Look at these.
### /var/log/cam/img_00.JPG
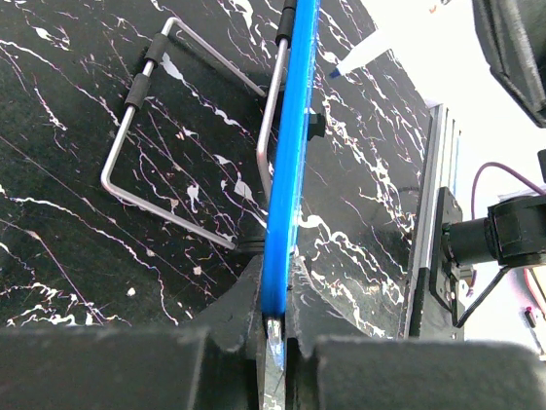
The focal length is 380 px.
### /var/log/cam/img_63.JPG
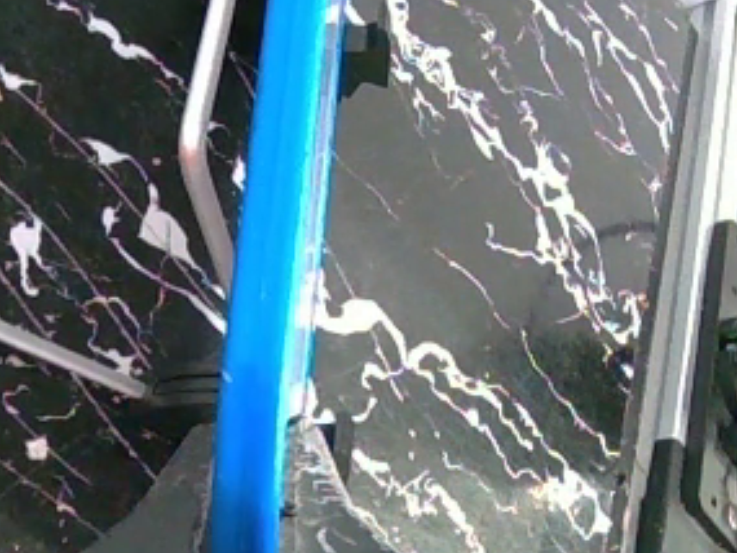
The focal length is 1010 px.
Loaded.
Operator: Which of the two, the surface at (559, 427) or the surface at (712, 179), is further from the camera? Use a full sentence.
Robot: Between the surface at (712, 179) and the surface at (559, 427), the one that lies farther from the camera is the surface at (712, 179).
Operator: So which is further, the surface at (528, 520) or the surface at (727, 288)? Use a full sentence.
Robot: Between the surface at (528, 520) and the surface at (727, 288), the greater distance from the camera belongs to the surface at (727, 288).
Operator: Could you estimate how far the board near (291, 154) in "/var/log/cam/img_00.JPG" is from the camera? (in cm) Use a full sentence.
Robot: The z-distance from the camera to the board near (291, 154) in "/var/log/cam/img_00.JPG" is 9.8 cm.
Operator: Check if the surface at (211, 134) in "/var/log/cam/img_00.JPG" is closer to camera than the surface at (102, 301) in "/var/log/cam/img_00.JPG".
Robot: No.
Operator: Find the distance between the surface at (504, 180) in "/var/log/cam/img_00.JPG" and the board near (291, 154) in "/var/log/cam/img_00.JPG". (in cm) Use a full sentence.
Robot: distance from the surface at (504, 180) in "/var/log/cam/img_00.JPG" to the board near (291, 154) in "/var/log/cam/img_00.JPG" is roughly 91.0 cm
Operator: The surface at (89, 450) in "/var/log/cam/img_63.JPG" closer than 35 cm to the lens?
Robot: Yes.
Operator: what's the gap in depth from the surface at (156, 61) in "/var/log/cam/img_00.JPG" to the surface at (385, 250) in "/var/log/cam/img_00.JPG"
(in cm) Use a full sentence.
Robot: Relative to the surface at (156, 61) in "/var/log/cam/img_00.JPG", the surface at (385, 250) in "/var/log/cam/img_00.JPG" is further back by 17.2 cm.
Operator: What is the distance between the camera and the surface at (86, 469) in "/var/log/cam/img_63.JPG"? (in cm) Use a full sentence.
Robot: From the lens, the surface at (86, 469) in "/var/log/cam/img_63.JPG" is about 26.3 cm away.
